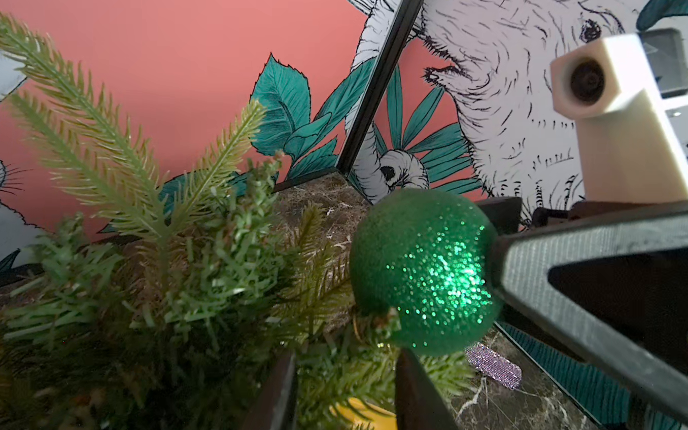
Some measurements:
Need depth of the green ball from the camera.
Roughly 11 centimeters from the viewpoint.
